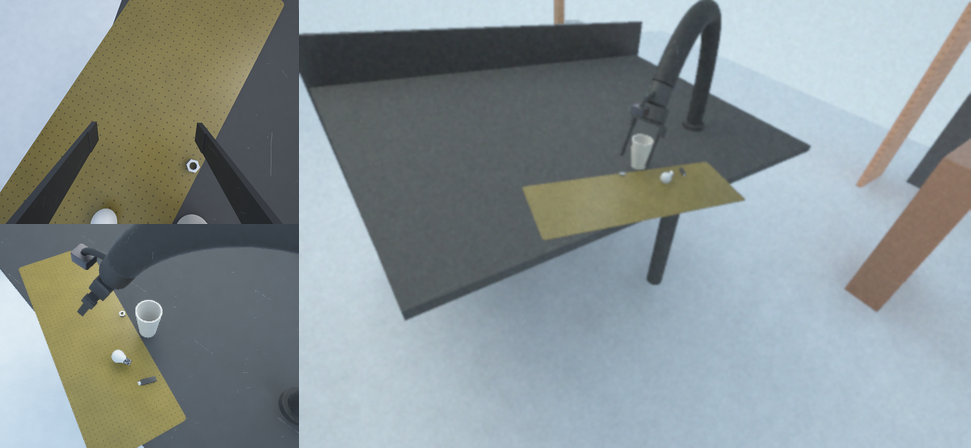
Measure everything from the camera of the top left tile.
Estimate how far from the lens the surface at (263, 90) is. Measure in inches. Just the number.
9.3

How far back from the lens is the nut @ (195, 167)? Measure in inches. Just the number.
8.5

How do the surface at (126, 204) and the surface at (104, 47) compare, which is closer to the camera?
surface at (126, 204)

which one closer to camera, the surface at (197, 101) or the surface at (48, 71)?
surface at (197, 101)

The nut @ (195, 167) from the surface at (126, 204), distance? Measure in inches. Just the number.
4.3

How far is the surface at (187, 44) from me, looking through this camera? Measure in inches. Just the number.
9.9

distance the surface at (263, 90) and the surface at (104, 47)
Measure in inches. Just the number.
10.2

